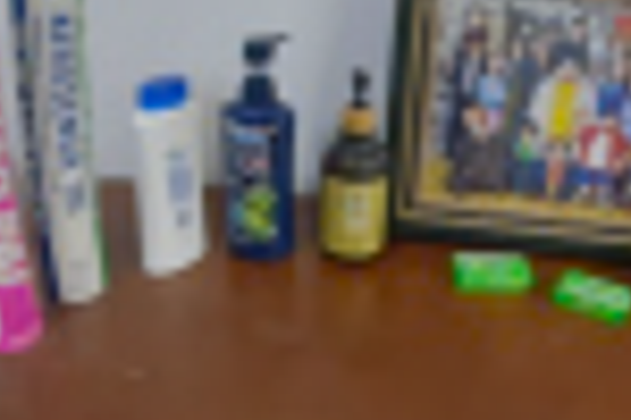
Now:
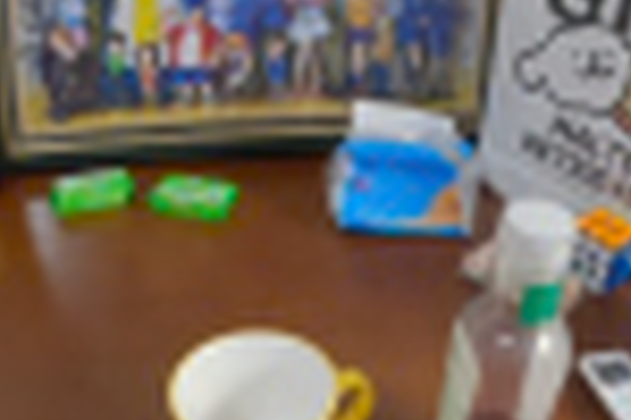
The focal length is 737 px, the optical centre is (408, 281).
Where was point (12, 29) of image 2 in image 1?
[426, 95]
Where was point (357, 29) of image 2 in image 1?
out of view
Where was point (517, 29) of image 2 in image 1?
out of view
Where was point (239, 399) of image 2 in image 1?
out of view
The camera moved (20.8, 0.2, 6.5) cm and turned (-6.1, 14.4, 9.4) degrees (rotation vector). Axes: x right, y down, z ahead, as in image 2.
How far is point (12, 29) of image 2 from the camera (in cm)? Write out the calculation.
Same point in image 1: (426, 95)
Lens distortion: too large to triangulate
Depth ≈ 67.1 cm
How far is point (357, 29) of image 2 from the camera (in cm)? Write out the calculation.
Same point in image 1: out of view, so can't triangulate
Depth ≈ 77.6 cm
